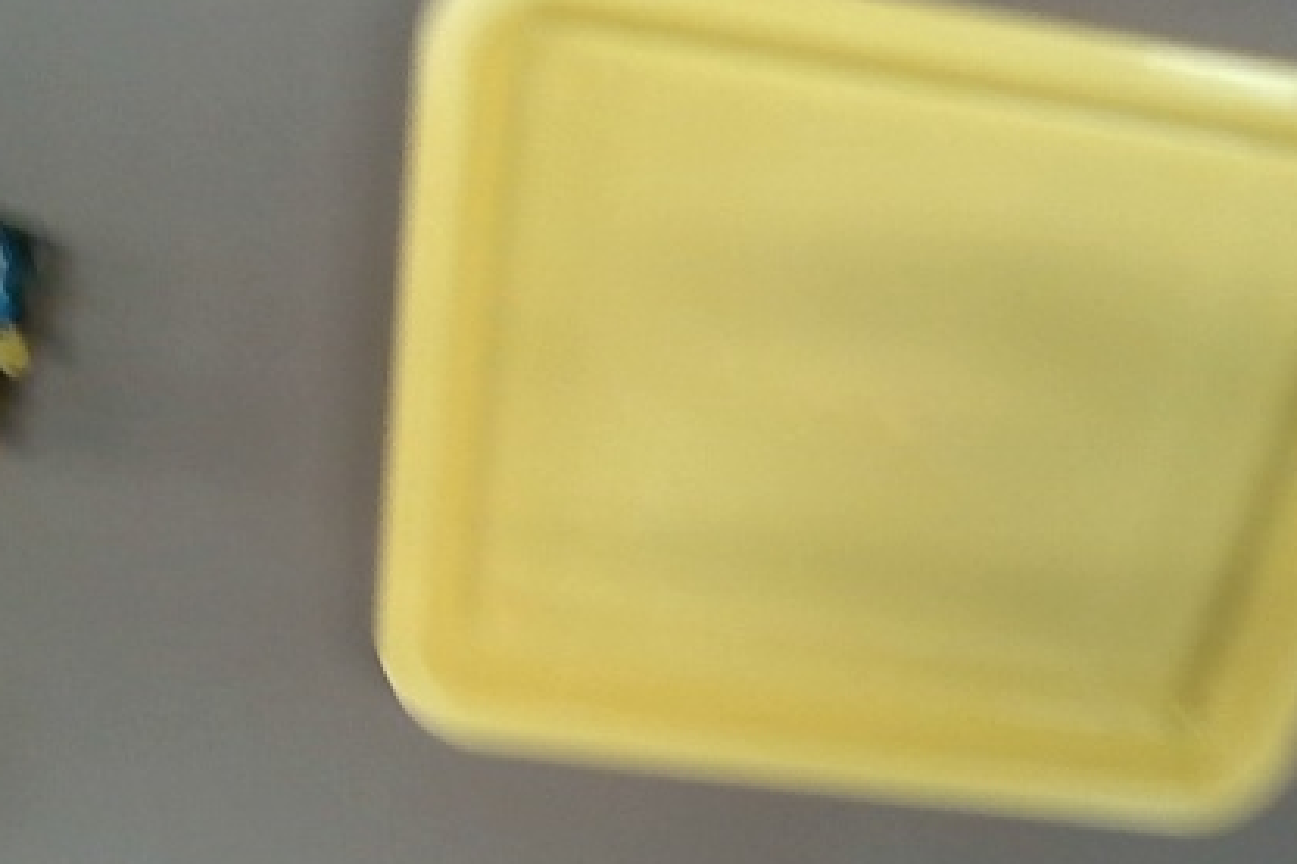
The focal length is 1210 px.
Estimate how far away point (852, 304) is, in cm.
40.0
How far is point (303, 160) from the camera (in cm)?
38.0
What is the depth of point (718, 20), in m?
0.349
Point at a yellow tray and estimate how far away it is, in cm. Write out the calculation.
Position in the image: (952, 372)
Opposite edges: (855, 793), (991, 13)
Apparent size = sqrt((991 - 855)**2 + (793 - 13)**2) = 792 px
Actual size ~ 26.9 cm
Depth = focal length * actual size / apparent size = 1210 * 26.9 / 792 = 41.1 cm
